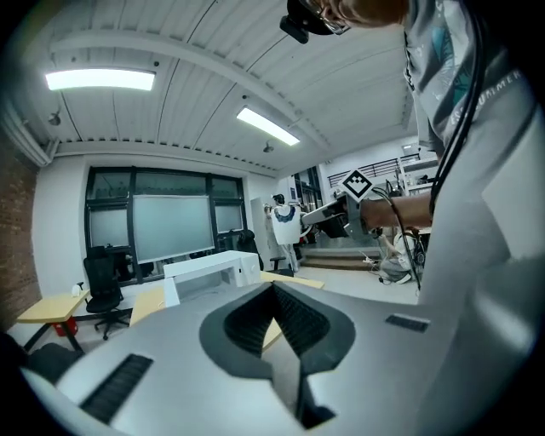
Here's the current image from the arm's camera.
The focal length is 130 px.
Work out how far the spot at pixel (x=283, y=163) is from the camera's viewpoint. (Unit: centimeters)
386 cm
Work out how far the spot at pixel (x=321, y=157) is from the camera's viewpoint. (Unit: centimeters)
330 cm
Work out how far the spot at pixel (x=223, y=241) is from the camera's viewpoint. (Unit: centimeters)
314 cm
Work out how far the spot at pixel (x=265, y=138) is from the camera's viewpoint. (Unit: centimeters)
250 cm
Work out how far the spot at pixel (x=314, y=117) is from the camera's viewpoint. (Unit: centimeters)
197 cm
